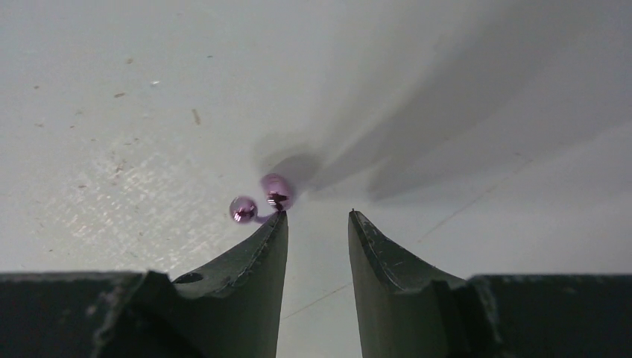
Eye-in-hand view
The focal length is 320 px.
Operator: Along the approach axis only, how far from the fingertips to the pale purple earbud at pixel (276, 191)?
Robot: 1.6 cm
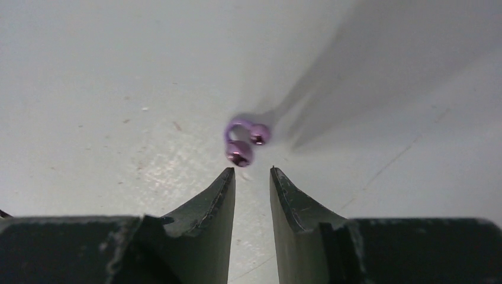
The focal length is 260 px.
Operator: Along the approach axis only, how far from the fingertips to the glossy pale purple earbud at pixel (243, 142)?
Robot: 1.9 cm
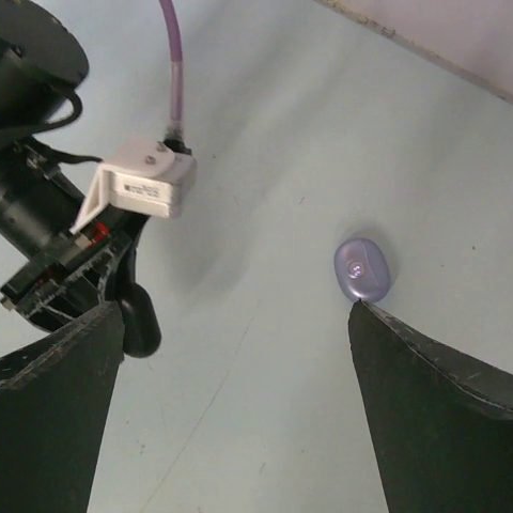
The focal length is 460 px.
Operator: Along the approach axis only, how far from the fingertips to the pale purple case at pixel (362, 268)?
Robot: 18.1 cm
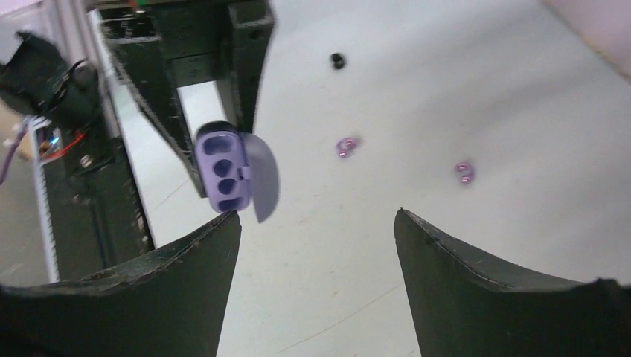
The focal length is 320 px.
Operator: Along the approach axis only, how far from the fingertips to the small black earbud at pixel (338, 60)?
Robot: 38.2 cm
